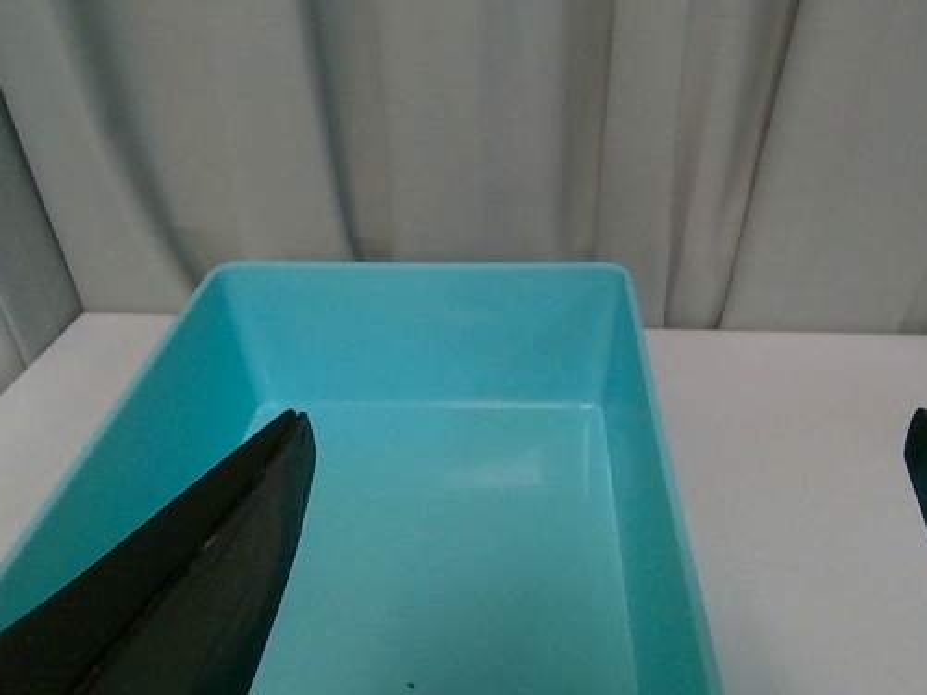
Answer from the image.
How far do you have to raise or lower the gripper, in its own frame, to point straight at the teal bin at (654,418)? You'd move 141 mm down.
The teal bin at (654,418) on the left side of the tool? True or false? False
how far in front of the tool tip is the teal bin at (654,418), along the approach Close to 157 mm.
